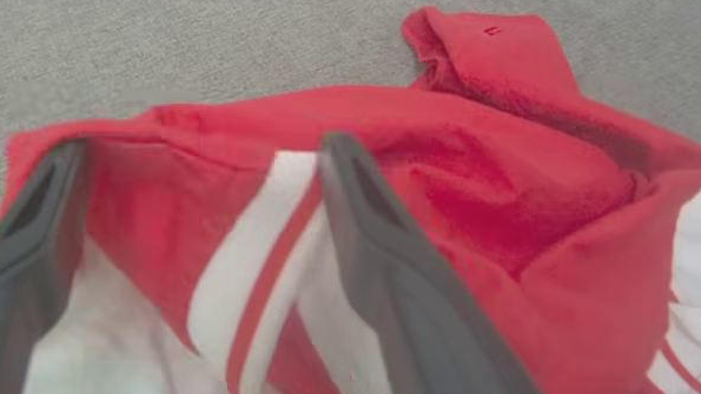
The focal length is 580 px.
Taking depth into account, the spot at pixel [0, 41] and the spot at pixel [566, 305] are twenty-seven centimetres apart.
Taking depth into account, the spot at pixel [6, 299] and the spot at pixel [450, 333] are five centimetres apart.
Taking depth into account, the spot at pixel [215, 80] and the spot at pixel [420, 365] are twenty-one centimetres apart.
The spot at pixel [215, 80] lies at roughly twenty-six centimetres from the camera.
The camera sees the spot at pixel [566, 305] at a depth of eighteen centimetres.
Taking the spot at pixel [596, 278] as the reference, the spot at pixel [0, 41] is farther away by seven centimetres.
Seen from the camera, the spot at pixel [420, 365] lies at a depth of seven centimetres.
